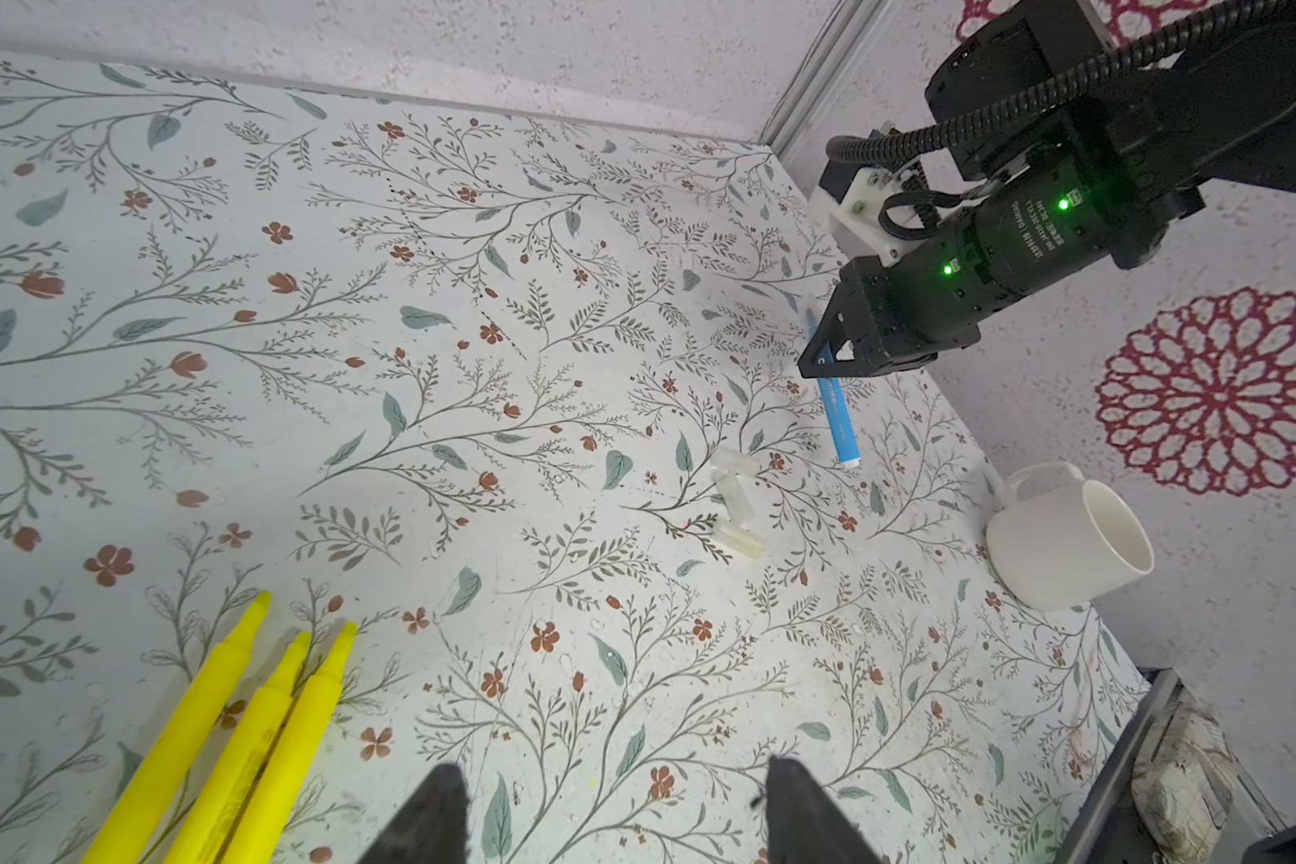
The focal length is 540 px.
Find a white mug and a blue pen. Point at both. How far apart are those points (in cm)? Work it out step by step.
White mug: at (1070, 548), depth ≈ 45.5 cm
Blue pen: at (833, 399), depth ≈ 41.9 cm
Gap across the image ≈ 24.1 cm
Depth gap = 45.5 - 41.9 = 3.6 cm
Total distance = √(gap across the image² + depth gap²) = √(24.1² + 3.6²) = 24.4 cm
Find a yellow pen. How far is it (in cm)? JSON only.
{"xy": [244, 861], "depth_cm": 19.9}
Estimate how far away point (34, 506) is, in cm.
22.7
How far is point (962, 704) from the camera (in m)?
0.404
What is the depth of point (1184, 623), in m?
0.546
